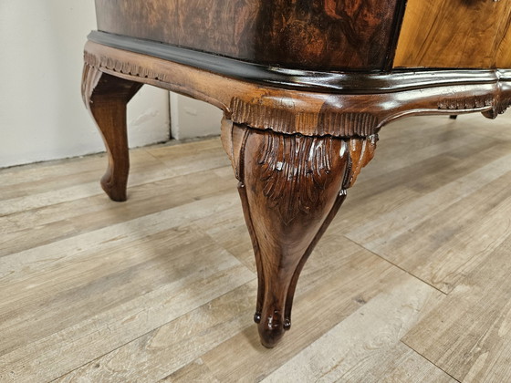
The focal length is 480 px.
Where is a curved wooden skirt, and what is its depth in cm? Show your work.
Location: (279, 139)
Edges: (93, 117), (495, 117)
Span in pixels = 495 − 93 = 402 px
Real span ≈ 44.5 cm
Distance from the camera = focal length × real span ÷ span in pixels = 480 × 44.5 ÷ 402 = 53.1 cm
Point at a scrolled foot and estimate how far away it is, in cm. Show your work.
Location: (289, 205)
Edges: (265, 346), (300, 136)
Span in pixels = √((300 − 265)² + (346 − 136)²) = 213 px
Real span ≈ 23.3 cm
Distance from the camera = focal length × real span ÷ span in pixels = 480 × 23.3 ÷ 213 = 52.5 cm
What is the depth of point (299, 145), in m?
0.502
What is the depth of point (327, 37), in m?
0.477
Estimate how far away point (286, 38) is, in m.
0.482
